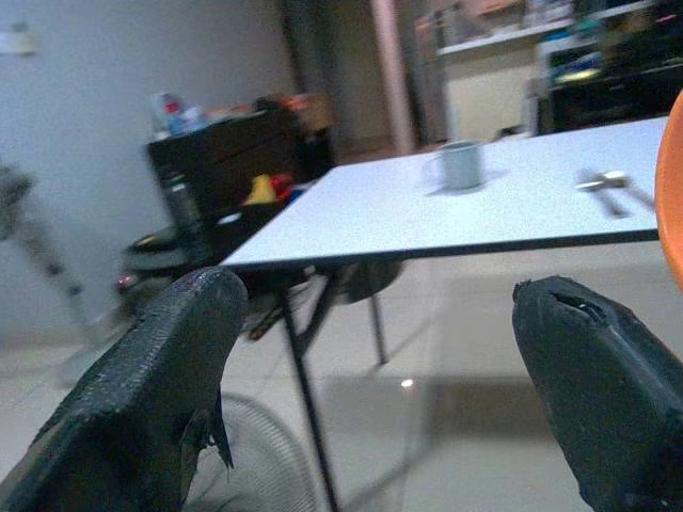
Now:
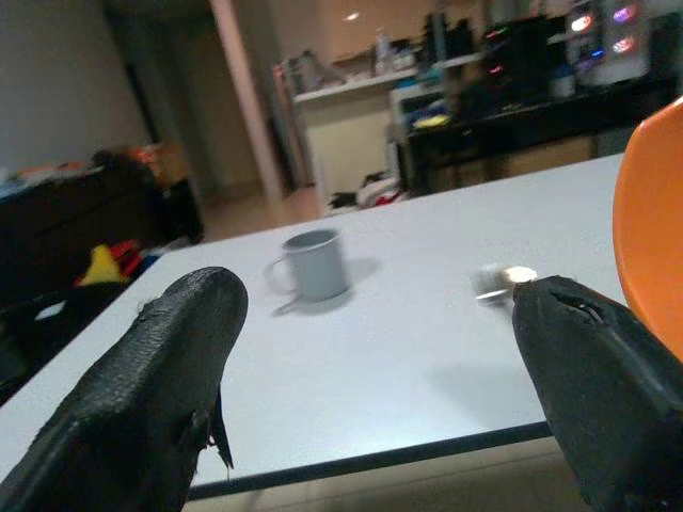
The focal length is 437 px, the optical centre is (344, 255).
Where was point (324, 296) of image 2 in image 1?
[465, 186]
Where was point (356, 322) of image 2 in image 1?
[489, 199]
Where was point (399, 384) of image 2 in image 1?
[518, 224]
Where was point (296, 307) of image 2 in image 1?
[443, 192]
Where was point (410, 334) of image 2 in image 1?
[529, 203]
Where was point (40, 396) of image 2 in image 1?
[274, 229]
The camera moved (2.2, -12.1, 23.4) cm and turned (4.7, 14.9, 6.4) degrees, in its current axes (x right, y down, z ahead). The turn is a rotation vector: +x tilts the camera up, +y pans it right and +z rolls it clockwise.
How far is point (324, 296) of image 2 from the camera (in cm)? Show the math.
Match in image 1: (465, 186)
Lens distortion: small
Corrected for the turn = (465, 186) rotated by (-4.7, -14.9, -6.4) degrees = (342, 218)
Shift in y = 218 - 296 = -78 px
Pixels from centre = 218 - 255 = -37 px
Depth = (focal length * move down - pixels from centre * move ahead) / shift = (437 * (-12.1) - (-37) * 23.4) / (-78) = (-5287.7 - (-865.8)) / (-78) = -4421.9 / (-78) = 56.7 cm
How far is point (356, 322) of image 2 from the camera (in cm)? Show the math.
Match in image 1: (489, 199)
Lens distortion: small
Corrected for the turn = (489, 199) rotated by (-4.7, -14.9, -6.4) degrees = (365, 228)
Shift in y = 228 - 322 = -94 px
Pixels from centre = 228 - 255 = -27 px
Depth = (focal length * move down - pixels from centre * move ahead) / shift = (437 * (-12.1) - (-27) * 23.4) / (-94) = (-5287.7 - (-631.8)) / (-94) = -4655.9 / (-94) = 49.5 cm
